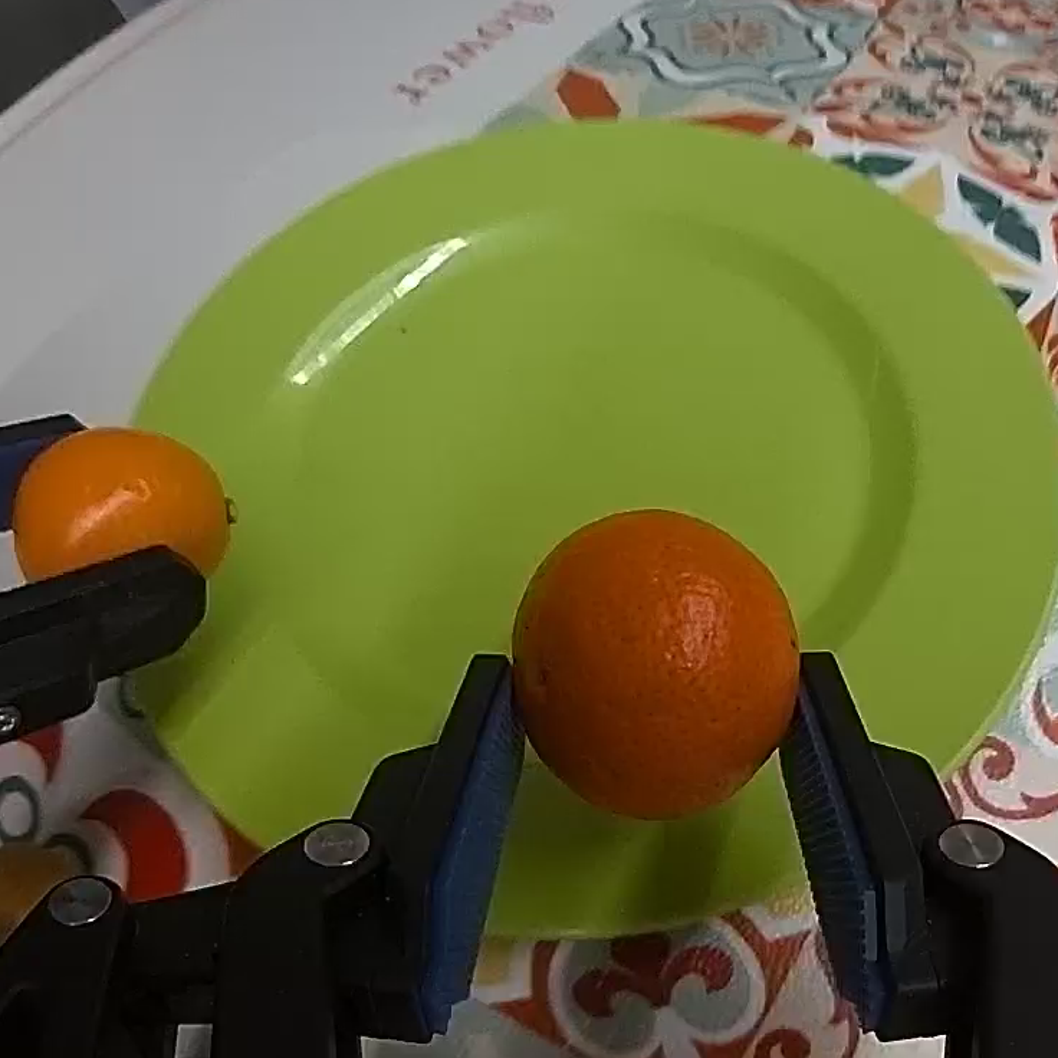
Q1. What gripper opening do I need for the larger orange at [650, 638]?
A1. I'd say 4 centimeters.

